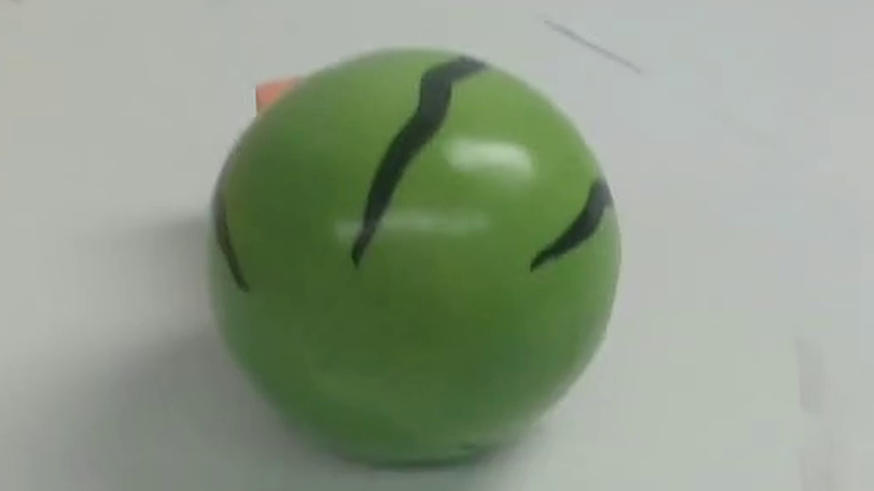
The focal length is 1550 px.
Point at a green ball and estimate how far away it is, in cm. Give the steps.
Pixel: (416, 253)
Opposite edges: (415, 48), (415, 467)
Size in the image = 467 − 48 = 419 px
Physical size ≈ 7.5 cm
Distance from the camera = focal length × physical size ÷ size in the image = 1550 × 7.5 ÷ 419 = 27.7 cm
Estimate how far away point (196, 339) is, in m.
0.328
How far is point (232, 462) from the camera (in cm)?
30.1
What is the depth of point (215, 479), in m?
0.297
